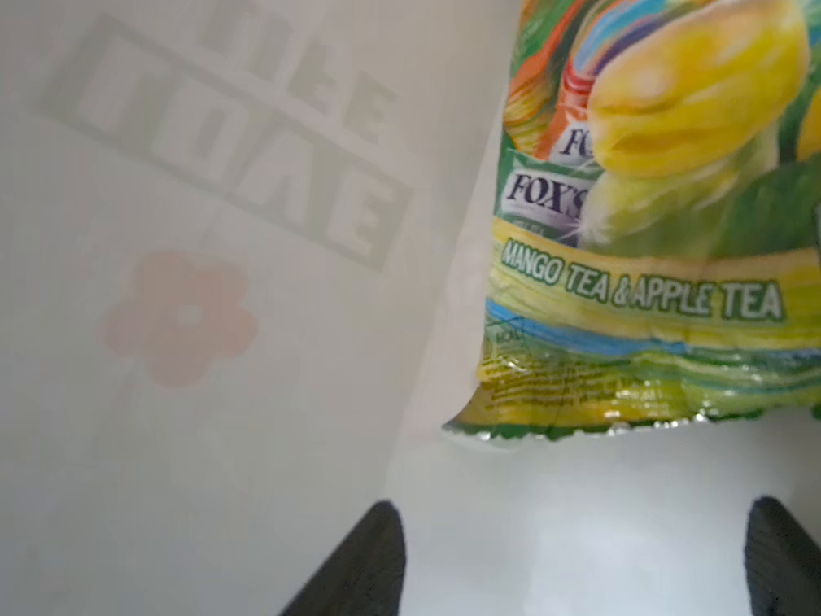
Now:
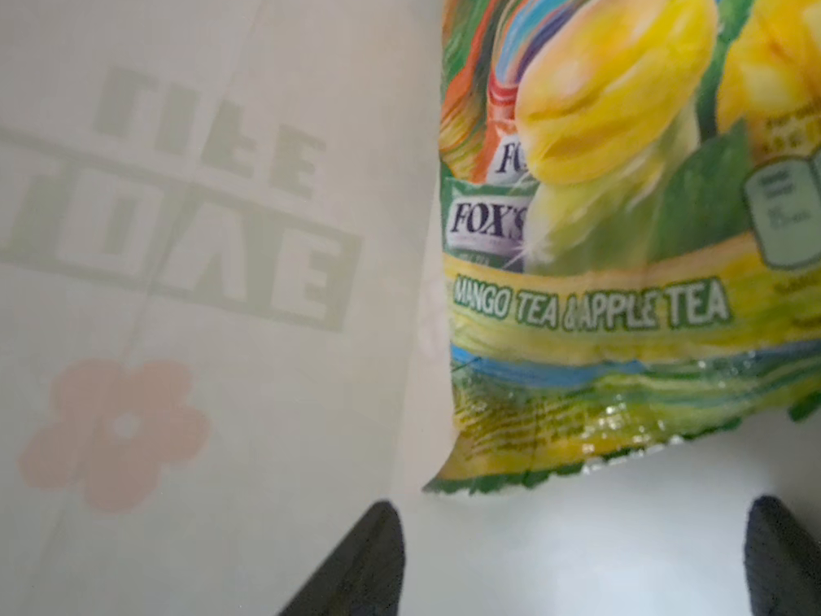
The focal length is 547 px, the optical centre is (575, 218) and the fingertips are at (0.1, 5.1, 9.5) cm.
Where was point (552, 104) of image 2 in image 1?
[628, 102]
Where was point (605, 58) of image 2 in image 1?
[690, 71]
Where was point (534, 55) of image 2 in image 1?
[616, 54]
